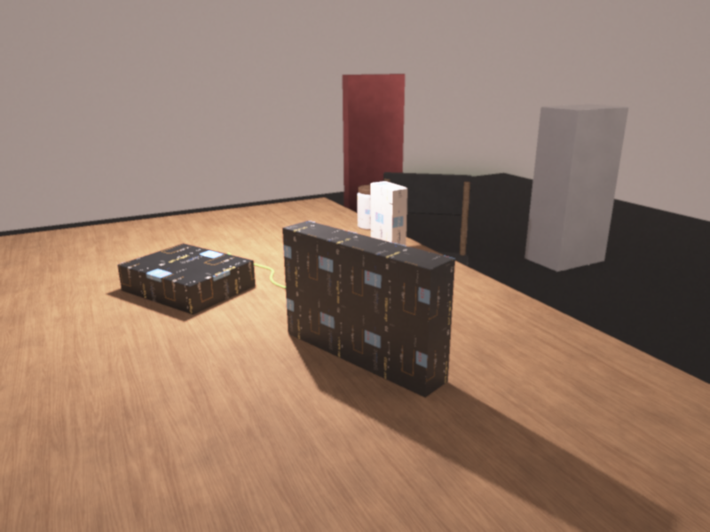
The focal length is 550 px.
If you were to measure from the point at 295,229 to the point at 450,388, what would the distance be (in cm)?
34.4

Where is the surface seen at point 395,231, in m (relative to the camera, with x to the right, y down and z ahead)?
(0.094, -0.080, 1.279)

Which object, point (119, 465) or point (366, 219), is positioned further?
point (366, 219)

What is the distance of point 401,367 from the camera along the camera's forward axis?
788 mm

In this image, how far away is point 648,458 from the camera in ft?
2.136

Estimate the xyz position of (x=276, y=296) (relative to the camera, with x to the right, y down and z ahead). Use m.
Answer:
(-0.160, 0.062, 1.115)

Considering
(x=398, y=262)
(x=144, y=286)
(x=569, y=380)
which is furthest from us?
(x=144, y=286)

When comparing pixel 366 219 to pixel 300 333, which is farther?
pixel 366 219

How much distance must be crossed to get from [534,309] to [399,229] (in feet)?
1.229

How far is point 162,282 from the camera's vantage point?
1057 mm

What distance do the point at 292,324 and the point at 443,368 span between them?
284 mm

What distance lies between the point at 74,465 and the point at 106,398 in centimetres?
14.1

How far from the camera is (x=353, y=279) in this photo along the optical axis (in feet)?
2.653

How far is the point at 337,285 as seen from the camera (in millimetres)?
836

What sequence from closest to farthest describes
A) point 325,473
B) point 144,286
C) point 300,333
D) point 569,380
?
point 325,473 → point 569,380 → point 300,333 → point 144,286

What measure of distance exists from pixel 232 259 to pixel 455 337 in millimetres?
499

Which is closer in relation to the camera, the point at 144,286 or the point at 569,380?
the point at 569,380

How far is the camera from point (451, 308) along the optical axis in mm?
767

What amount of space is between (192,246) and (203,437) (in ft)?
2.048

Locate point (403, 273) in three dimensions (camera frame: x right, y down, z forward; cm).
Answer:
(6.5, 1.0, 73.9)

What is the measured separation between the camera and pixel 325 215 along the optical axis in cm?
170.8

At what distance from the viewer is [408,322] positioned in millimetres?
756

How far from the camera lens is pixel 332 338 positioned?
2.881 ft
